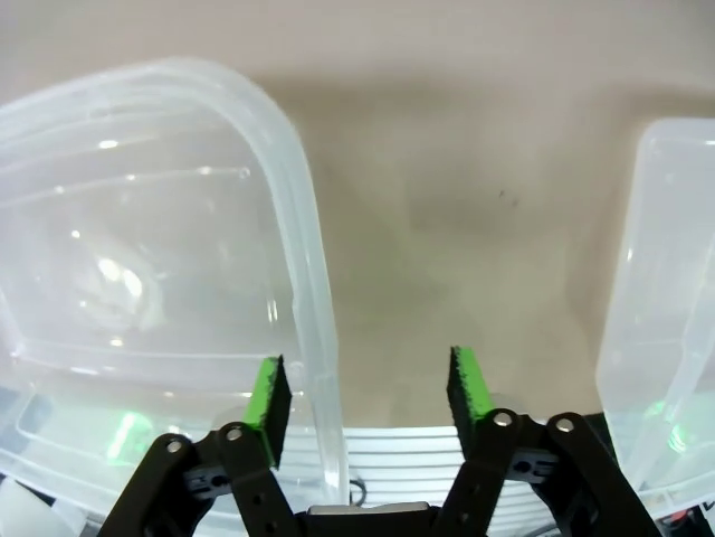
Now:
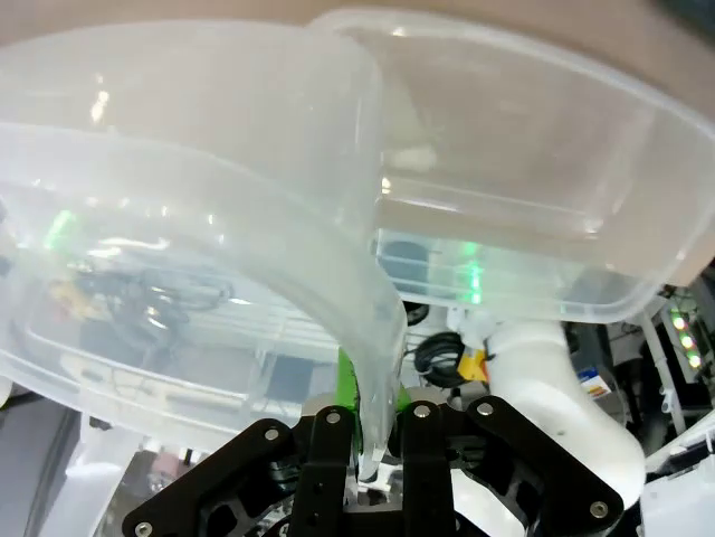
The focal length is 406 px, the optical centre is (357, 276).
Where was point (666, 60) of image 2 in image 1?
out of view
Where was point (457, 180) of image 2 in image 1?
out of view
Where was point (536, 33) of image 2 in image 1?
out of view
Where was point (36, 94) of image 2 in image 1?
[70, 266]
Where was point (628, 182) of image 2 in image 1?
out of view
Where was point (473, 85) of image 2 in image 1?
out of view
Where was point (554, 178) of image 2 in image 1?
out of view
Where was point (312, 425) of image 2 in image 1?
on the gripper
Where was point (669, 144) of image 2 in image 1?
out of view
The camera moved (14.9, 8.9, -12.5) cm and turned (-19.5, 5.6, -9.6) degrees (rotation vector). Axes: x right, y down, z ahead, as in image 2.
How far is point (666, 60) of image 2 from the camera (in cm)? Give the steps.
In image 1: out of view, so can't triangulate
Depth ≈ 23.2 cm
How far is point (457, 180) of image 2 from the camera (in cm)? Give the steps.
In image 1: out of view, so can't triangulate
Depth ≈ 35.2 cm
